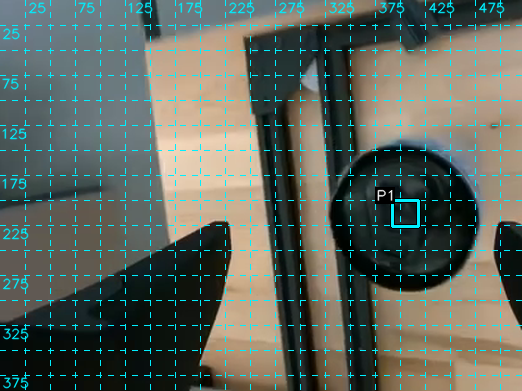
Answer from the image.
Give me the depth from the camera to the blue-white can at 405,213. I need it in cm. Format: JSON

{"value_cm": 15.3}

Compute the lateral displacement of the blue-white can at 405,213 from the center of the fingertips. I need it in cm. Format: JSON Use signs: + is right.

{"right_cm": 2.1}

